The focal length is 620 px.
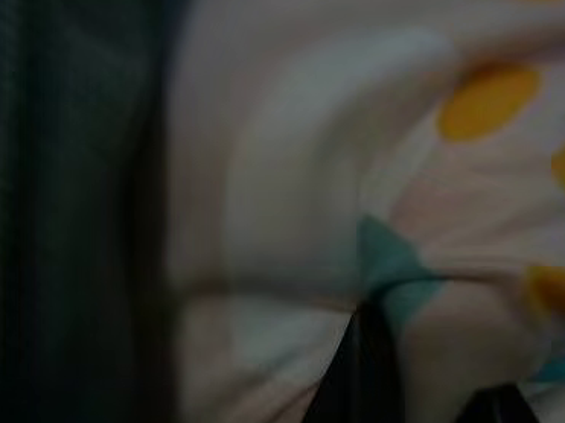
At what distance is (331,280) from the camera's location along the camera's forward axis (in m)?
0.094

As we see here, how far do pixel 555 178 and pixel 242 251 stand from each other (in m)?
0.047

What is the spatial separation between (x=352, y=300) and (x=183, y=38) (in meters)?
0.049

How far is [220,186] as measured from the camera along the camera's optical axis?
96 mm

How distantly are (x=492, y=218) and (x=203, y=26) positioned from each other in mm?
55

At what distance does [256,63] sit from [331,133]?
0.054 ft

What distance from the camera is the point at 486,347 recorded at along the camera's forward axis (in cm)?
7.6

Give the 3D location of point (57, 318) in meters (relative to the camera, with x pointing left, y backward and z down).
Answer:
(0.027, -0.079, 0.013)

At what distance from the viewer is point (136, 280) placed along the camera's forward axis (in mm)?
101

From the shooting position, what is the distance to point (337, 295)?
93mm

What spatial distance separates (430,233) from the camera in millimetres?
85

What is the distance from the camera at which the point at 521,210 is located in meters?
0.081

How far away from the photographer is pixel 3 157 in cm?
7.4

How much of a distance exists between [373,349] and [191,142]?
0.043m

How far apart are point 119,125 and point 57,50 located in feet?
0.043

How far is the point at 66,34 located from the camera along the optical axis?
3.29 inches

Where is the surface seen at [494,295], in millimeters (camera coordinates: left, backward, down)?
(-28, -79, 11)

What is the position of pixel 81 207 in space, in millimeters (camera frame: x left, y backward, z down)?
(26, -84, 0)
